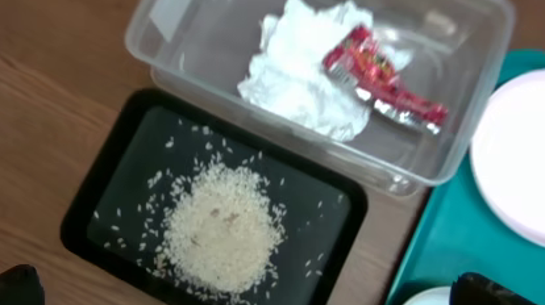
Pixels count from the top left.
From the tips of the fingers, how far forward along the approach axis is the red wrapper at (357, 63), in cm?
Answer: Roughly 37cm
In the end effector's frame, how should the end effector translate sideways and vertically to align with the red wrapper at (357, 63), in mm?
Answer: Right 114mm, then down 54mm
